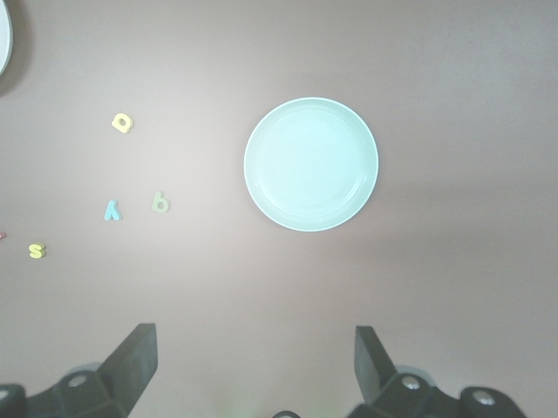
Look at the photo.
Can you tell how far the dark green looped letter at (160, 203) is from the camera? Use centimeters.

53.7 centimetres

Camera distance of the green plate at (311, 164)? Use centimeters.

51.8 centimetres

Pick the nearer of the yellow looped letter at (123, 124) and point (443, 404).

Point (443, 404)

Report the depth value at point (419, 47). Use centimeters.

47.9 centimetres

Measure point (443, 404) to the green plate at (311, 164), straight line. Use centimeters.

43.6 centimetres

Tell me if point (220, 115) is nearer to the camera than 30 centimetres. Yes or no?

No

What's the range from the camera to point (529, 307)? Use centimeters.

58.8 centimetres

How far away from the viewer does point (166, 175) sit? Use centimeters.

52.5 centimetres

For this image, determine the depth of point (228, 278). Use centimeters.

57.2 centimetres

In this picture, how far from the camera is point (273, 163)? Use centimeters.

51.6 centimetres

